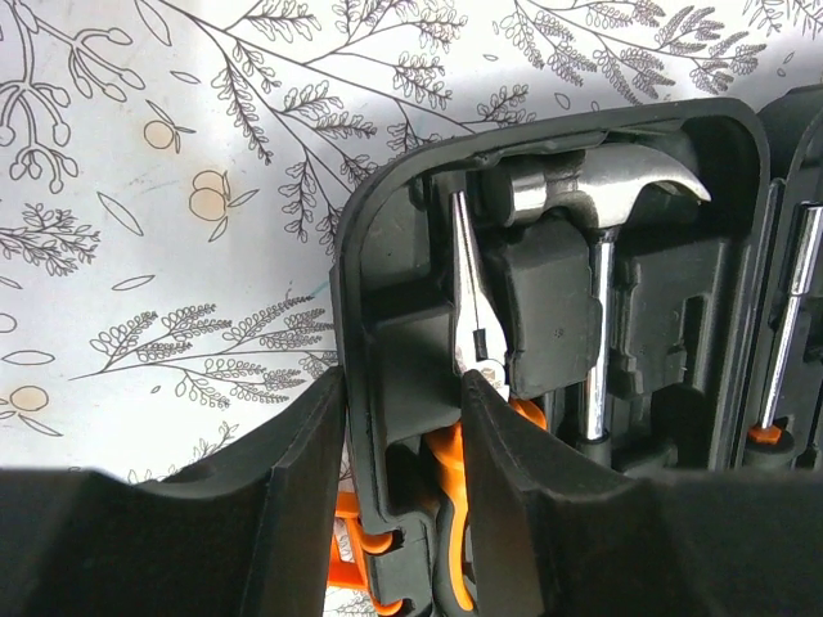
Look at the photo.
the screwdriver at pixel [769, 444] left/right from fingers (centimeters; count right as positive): 15.9
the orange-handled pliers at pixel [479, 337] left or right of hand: right
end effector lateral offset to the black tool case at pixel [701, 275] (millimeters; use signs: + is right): 102
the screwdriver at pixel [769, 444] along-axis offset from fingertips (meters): 0.013
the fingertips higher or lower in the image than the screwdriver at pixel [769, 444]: higher
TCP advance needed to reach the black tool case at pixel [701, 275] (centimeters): 3.7
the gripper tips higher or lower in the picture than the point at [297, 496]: higher
